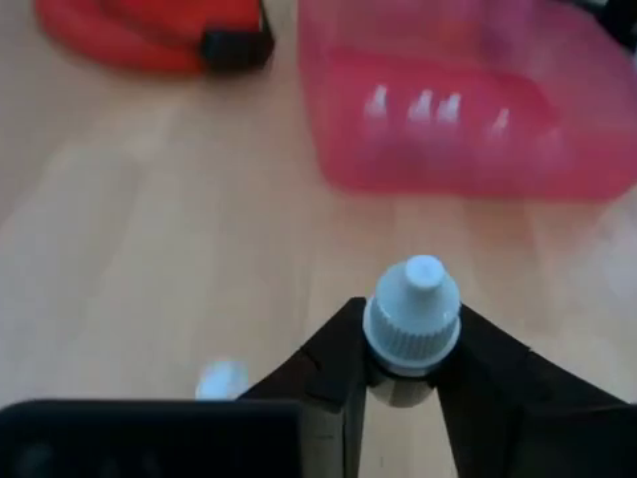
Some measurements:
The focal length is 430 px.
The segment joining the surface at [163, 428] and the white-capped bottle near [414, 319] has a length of 5 centimeters.
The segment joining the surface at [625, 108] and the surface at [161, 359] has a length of 36 centimeters.
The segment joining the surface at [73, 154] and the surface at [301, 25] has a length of 18 centimeters.
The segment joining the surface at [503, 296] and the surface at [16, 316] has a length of 23 centimeters.
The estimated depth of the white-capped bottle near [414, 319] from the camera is 8 centimeters.
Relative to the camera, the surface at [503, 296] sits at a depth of 23 centimeters.
